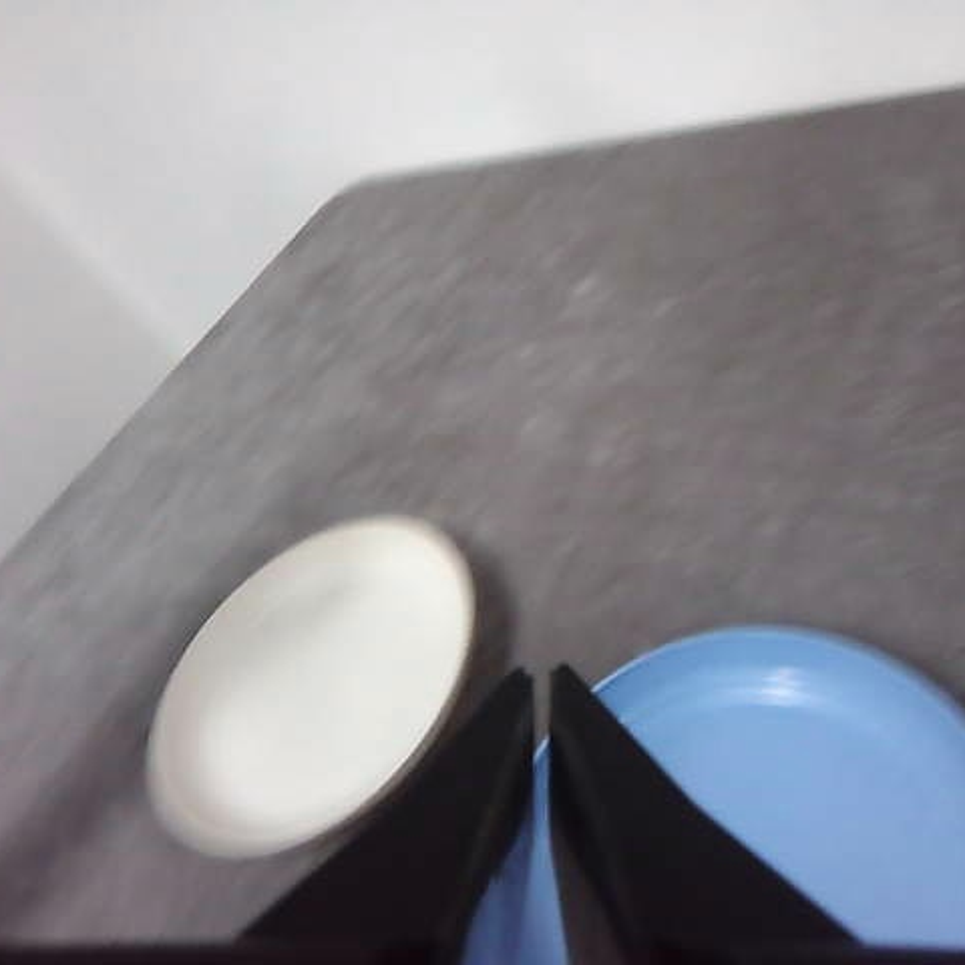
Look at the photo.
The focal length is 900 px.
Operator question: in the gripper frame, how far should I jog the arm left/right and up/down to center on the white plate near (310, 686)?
left 128mm, then down 223mm

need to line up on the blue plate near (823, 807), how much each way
right 111mm, then down 175mm

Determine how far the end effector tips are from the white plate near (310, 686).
419mm

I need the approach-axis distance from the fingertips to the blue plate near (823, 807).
179mm

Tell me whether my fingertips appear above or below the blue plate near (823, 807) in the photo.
above

